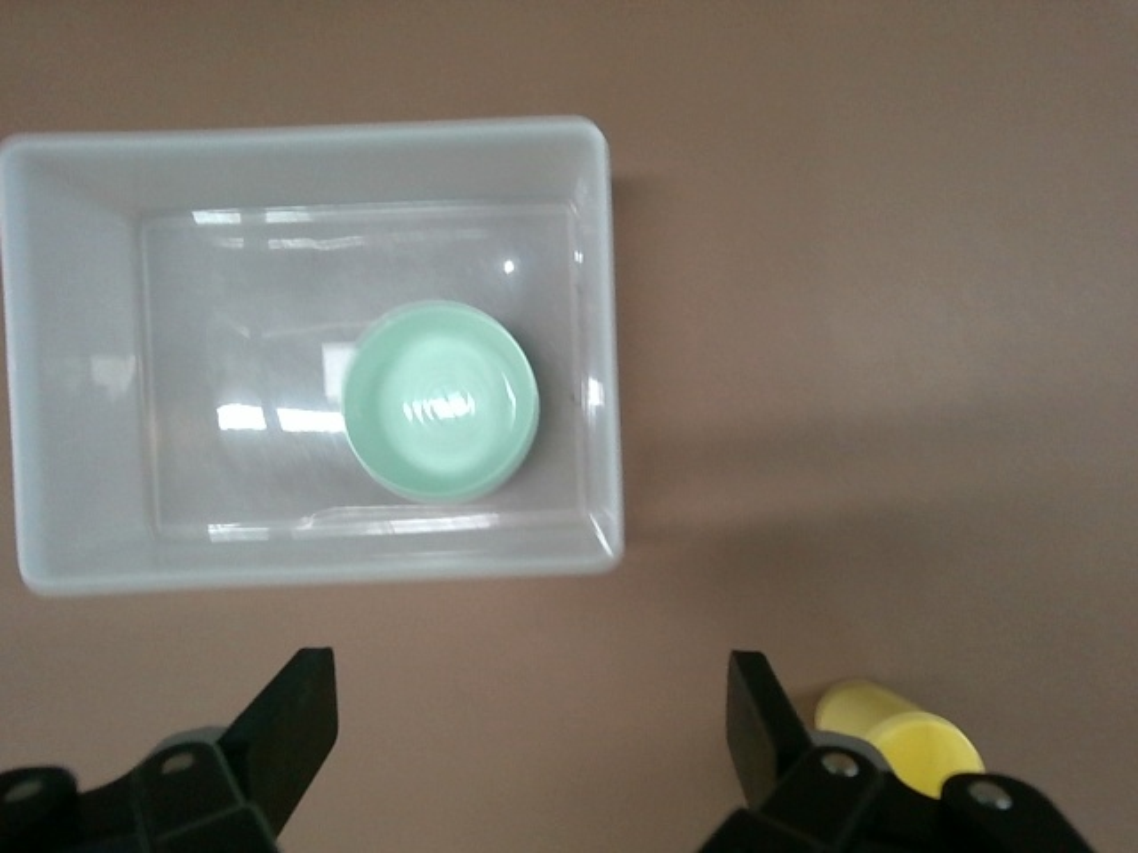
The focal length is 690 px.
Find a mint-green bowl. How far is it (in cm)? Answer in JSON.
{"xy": [440, 386], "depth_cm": 46.3}
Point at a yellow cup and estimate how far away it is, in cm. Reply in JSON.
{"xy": [927, 750], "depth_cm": 39.7}
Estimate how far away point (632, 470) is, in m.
0.469
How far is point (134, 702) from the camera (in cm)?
46.2
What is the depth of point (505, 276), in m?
0.464
